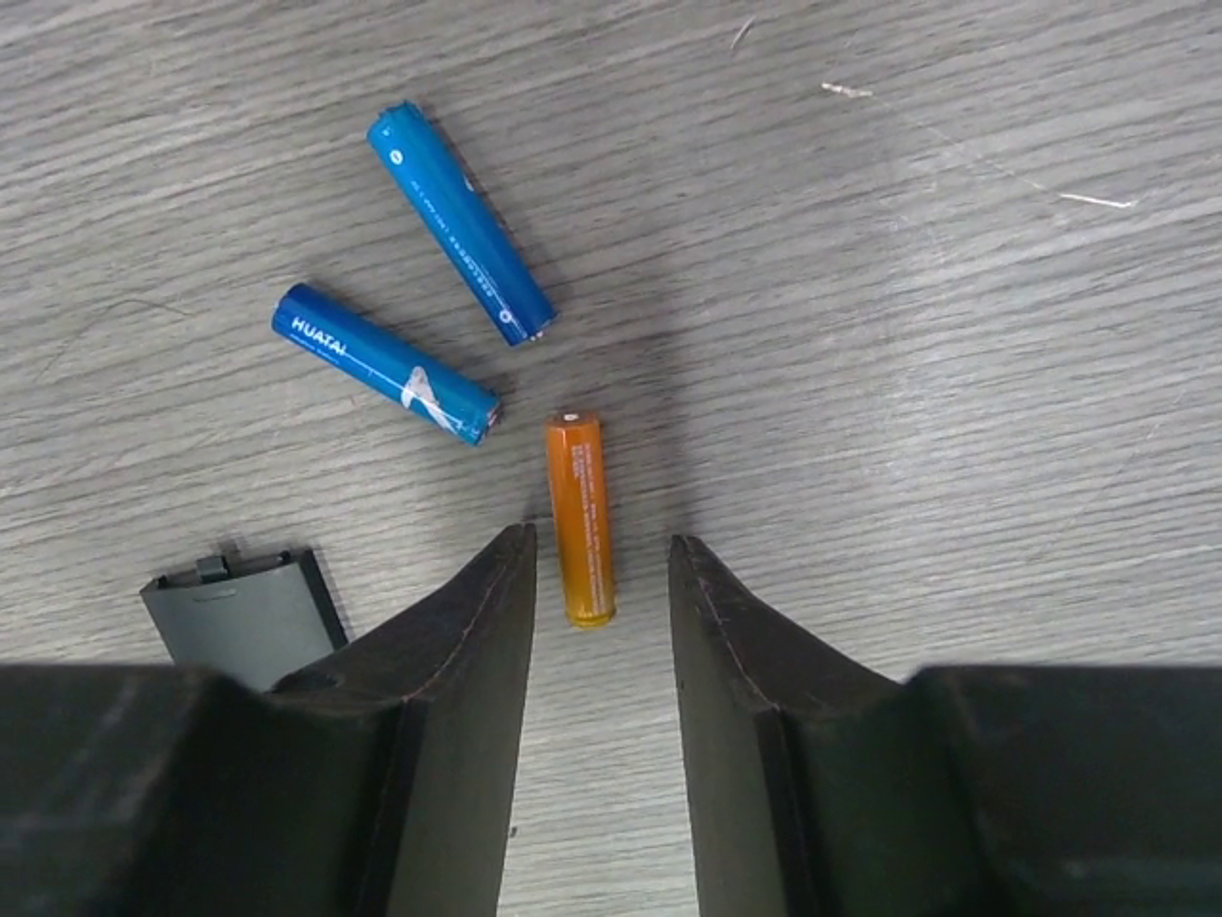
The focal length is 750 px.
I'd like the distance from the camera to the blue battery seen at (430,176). 12.2 centimetres
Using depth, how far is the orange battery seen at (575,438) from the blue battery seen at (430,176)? 5.0 centimetres
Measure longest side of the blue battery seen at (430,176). 4.3 centimetres
